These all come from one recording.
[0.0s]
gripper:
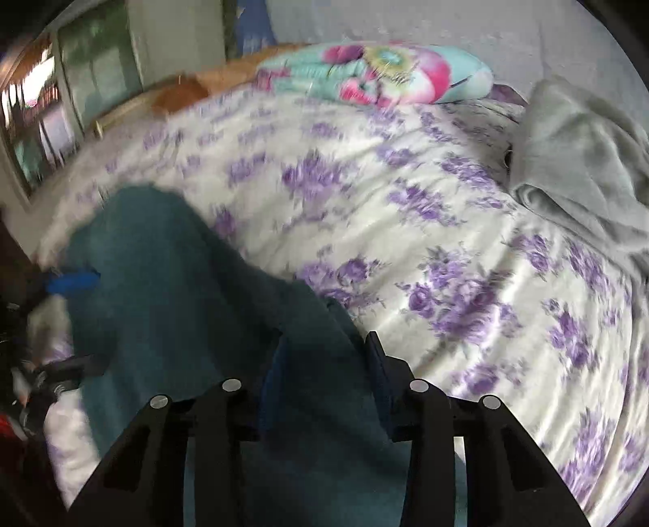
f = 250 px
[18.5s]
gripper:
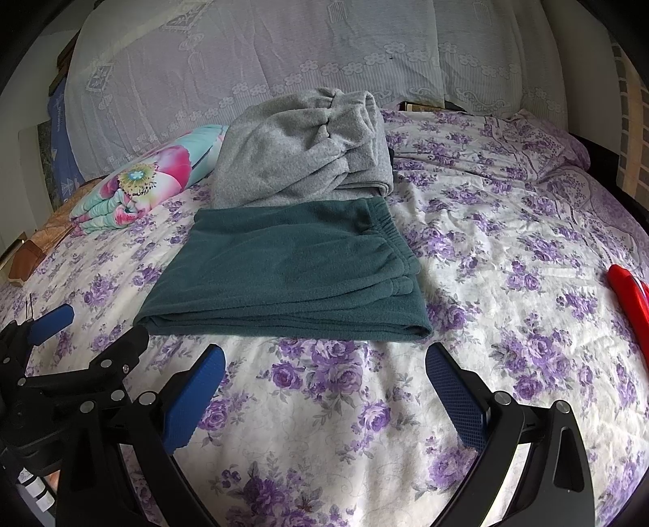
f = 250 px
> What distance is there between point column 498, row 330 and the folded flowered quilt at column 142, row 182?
564 mm
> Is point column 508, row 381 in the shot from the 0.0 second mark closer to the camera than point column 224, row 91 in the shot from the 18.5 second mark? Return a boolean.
True
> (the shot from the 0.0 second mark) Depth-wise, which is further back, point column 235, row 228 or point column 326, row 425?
Point column 235, row 228
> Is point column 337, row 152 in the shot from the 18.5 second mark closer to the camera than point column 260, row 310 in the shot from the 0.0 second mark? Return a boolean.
False
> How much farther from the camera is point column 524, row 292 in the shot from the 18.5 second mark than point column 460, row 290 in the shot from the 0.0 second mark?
33 mm
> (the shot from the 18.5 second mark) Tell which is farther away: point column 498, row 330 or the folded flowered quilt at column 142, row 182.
The folded flowered quilt at column 142, row 182
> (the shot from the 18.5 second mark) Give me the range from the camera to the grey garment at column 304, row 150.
260 mm
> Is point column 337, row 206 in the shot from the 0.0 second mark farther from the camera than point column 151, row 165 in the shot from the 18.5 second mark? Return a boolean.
False
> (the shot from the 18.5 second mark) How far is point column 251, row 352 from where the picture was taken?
157 mm
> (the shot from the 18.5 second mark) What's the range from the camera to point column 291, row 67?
492 mm
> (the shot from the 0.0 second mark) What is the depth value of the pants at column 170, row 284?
136 mm
